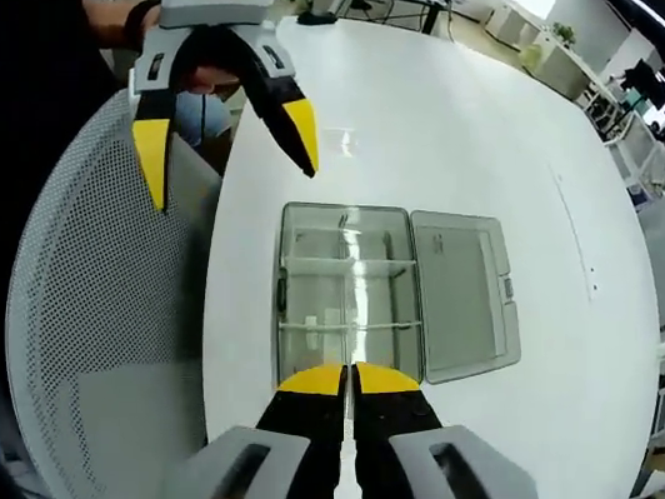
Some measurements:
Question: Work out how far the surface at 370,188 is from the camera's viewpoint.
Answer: About 0.303 meters.

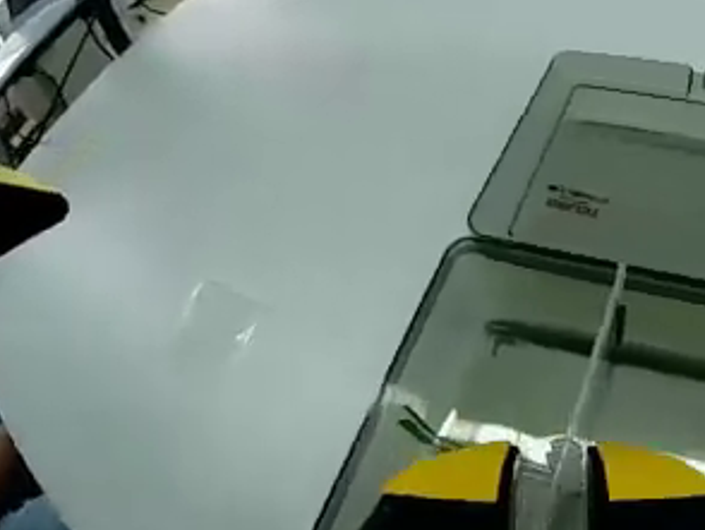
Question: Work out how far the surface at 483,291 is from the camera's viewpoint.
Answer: About 0.168 meters.

